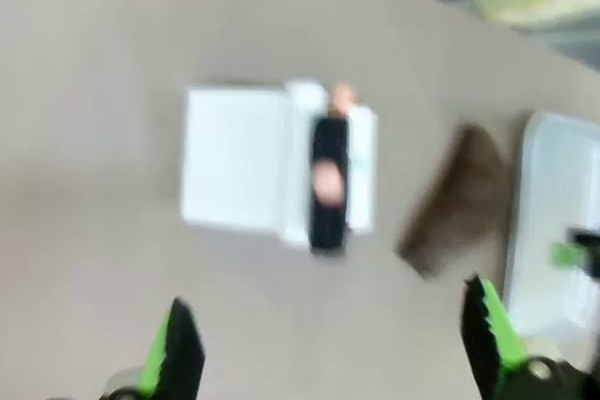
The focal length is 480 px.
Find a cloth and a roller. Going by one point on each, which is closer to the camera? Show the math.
Cloth: at (455, 203), depth ≈ 52.1 cm
Roller: at (328, 170), depth ≈ 25.7 cm
Comparison: 25.7 < 52.1
Answer: roller
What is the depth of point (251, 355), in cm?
41.4
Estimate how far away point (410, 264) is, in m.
0.51
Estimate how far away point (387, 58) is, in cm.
47.0
